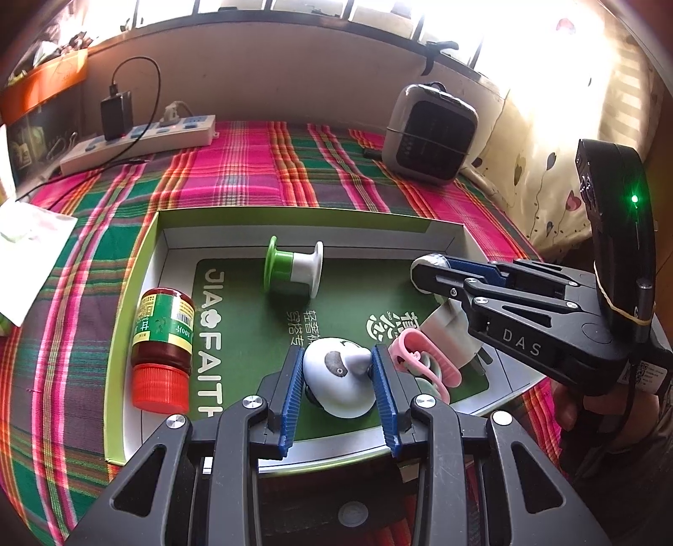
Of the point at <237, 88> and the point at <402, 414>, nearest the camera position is the point at <402, 414>.
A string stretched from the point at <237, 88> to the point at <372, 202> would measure 35.3 centimetres.
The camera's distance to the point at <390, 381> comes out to 8.9 centimetres.
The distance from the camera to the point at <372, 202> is 25.8 centimetres.
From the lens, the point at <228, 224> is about 15.7 centimetres away.
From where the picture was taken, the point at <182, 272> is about 15.0 centimetres away.
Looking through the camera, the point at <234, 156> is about 26.6 centimetres away.
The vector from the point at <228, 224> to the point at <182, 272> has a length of 4.5 centimetres.
